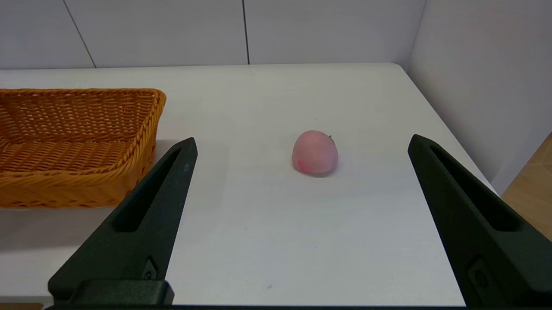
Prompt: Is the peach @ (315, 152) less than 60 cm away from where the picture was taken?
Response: yes

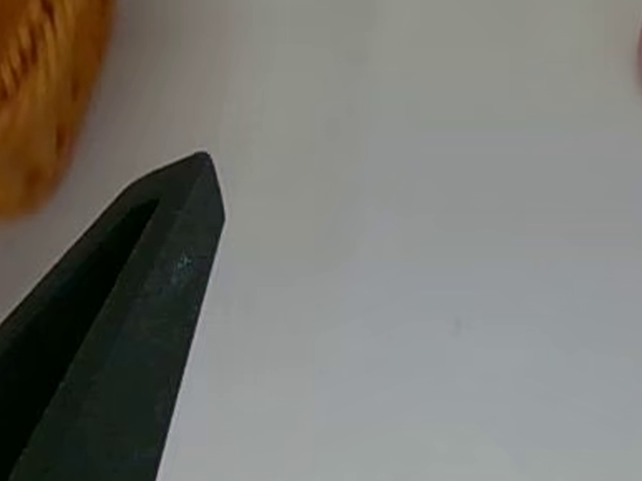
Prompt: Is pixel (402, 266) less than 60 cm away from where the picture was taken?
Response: yes

